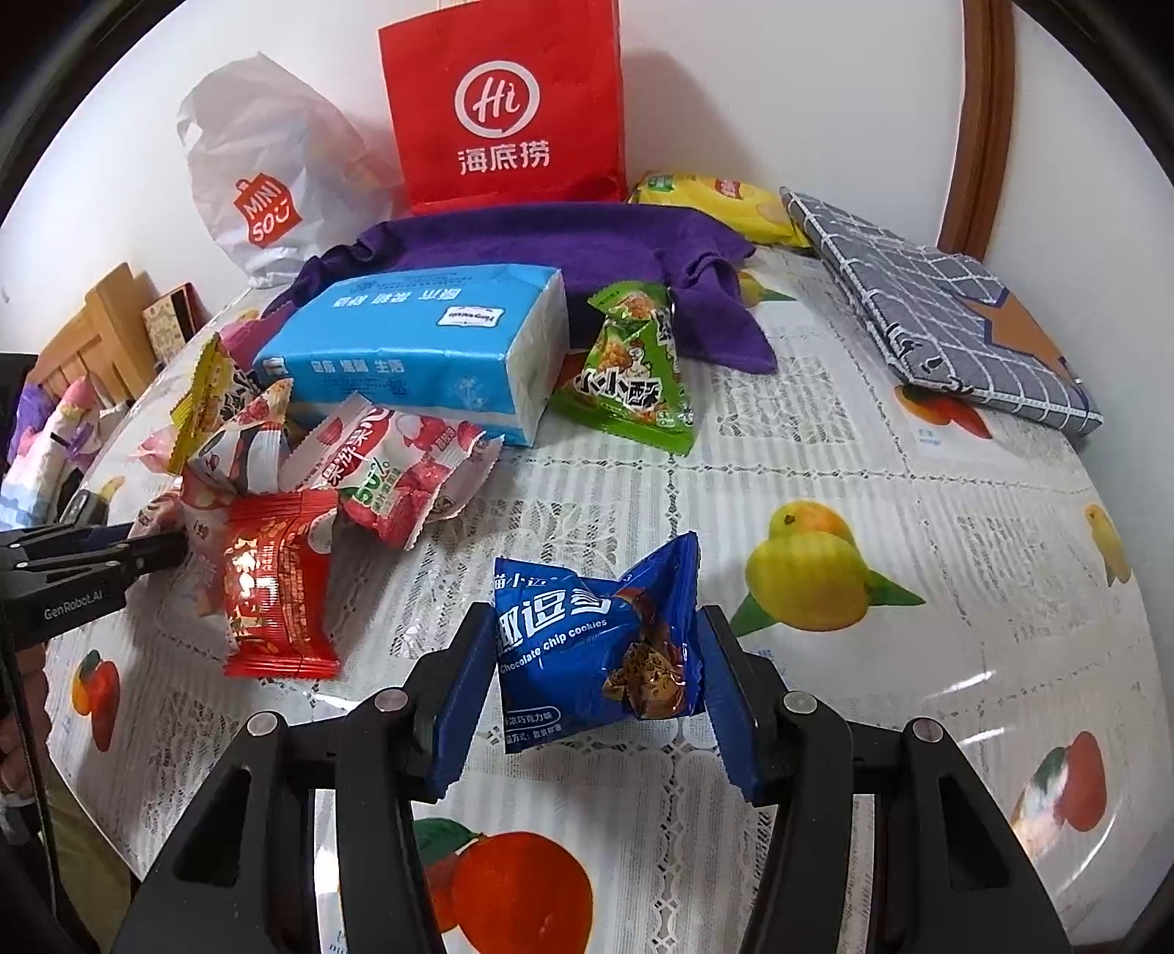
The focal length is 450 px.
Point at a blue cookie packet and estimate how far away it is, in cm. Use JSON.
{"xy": [588, 654], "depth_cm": 10.0}
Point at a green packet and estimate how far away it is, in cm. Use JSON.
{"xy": [625, 392], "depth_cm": 19.4}
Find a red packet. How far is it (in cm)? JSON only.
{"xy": [279, 534], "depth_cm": 13.0}
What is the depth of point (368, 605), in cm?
15.2
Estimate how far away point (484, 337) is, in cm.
16.6
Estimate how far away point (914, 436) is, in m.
0.201
